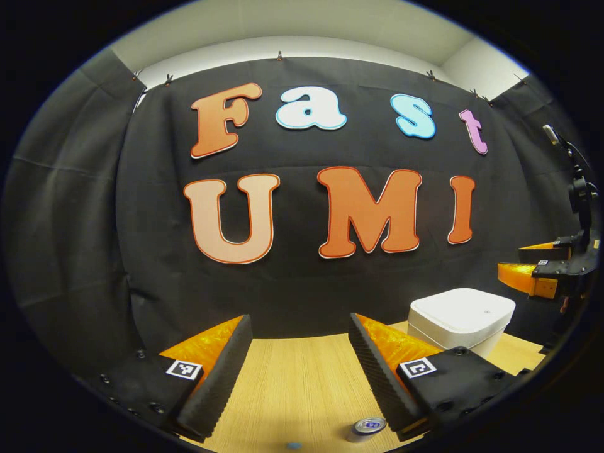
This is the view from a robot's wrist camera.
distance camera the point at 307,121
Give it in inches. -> Around 20.9 inches.
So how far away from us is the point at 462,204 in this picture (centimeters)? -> Estimated at 56.9 centimeters.
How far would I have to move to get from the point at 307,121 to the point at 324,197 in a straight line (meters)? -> approx 0.274 meters
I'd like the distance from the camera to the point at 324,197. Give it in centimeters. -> Roughly 57.3 centimeters.
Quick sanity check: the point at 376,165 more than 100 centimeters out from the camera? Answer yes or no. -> no
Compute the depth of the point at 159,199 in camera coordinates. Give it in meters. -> Somewhere near 0.551 meters.
